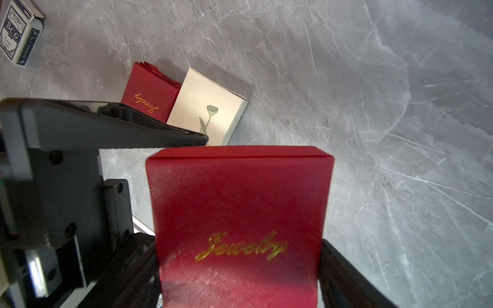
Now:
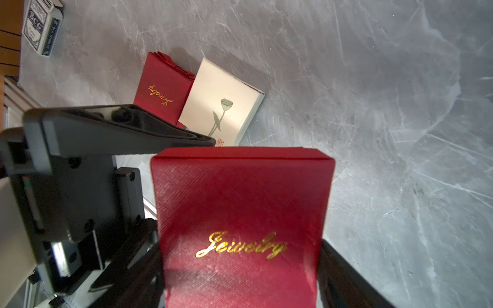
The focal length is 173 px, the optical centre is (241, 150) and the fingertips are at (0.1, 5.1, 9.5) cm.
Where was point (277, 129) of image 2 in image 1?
[260, 133]
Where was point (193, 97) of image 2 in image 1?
[179, 104]
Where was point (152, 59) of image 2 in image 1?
[138, 69]
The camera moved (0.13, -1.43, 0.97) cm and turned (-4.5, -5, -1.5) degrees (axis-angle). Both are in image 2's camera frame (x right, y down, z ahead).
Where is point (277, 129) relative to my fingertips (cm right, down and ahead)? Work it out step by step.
Match in image 1: (260, 133)
Lens distortion: small
Corrected for the turn = (260, 133) rotated by (4.5, 5, 1.5) degrees = (276, 120)
Parallax in y = 120 − 129 = -9 px, too small to triangulate
Estimated depth ≈ 24.1 cm
Right of the camera ≈ 5.1 cm
Down from the camera ≈ -2.8 cm
From the fingertips = (right, down, depth) − fingertips = (5.1, -2.8, 24.1) − (0.1, 5.1, 9.5) = (5.0, -7.9, 14.6) cm
Between the fingers? no
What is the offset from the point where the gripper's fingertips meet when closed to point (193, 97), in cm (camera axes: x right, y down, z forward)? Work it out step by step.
Match in image 1: (179, 104)
Lens distortion: small
Corrected for the turn = (179, 104) rotated by (4.5, 5, 1.5) degrees = (196, 89)
Parallax in y = 89 − 97 = -8 px, too small to triangulate
Estimated depth ≈ 23.1 cm
Right of the camera ≈ -6.4 cm
Down from the camera ≈ -6.6 cm
From the fingertips = (right, down, depth) − fingertips = (-6.4, -6.6, 23.1) − (0.1, 5.1, 9.5) = (-6.5, -11.7, 13.6) cm
Between the fingers? no
